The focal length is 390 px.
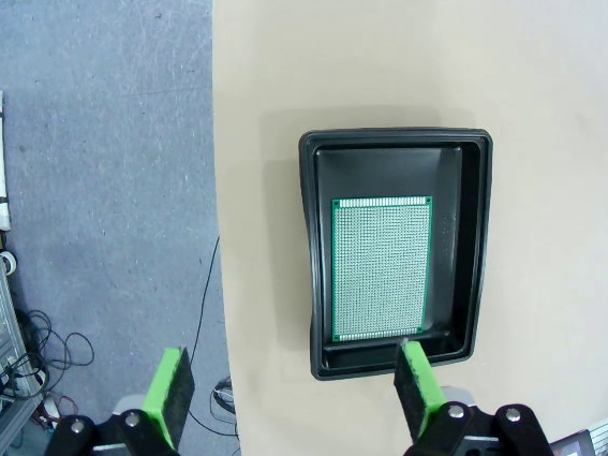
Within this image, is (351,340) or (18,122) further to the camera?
(18,122)

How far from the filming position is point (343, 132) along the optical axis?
0.247 m

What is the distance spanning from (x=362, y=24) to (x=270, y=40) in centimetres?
6.9

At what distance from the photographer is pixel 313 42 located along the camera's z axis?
0.832 feet

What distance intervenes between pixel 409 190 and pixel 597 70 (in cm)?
26.7

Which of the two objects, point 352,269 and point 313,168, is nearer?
point 313,168

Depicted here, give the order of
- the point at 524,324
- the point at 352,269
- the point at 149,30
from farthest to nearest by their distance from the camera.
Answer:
the point at 149,30 → the point at 524,324 → the point at 352,269

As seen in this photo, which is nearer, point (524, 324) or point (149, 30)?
point (524, 324)

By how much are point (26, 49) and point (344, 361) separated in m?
1.401

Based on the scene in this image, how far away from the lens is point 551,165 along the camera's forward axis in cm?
30.7

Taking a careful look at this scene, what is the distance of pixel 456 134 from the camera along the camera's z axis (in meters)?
0.252

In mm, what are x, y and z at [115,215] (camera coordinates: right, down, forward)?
(-616, -45, 1167)

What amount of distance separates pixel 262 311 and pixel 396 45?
226mm

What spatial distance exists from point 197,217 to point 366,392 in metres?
0.978

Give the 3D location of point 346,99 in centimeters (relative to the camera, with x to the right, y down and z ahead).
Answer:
(3.1, -9.2, 26.6)

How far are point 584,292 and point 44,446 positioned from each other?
2.185 metres

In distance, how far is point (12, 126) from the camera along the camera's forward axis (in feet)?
3.430

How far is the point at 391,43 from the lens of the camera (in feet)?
0.860

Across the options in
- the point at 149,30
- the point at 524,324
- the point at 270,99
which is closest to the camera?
the point at 270,99

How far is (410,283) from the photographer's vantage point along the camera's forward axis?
0.990ft

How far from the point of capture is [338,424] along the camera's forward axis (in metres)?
0.330

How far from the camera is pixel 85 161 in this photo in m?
1.112

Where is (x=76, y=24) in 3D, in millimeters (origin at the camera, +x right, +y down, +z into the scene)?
(-737, -677, 994)
